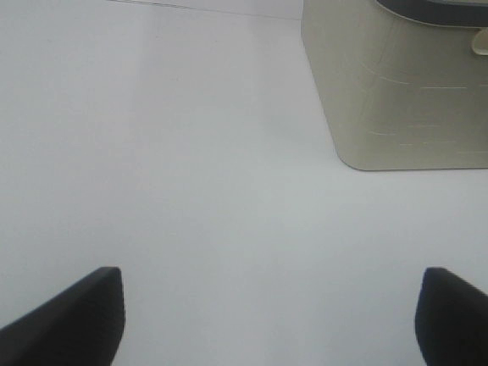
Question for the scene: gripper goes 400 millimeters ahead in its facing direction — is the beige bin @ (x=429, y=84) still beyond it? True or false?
False
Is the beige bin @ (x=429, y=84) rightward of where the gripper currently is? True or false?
True
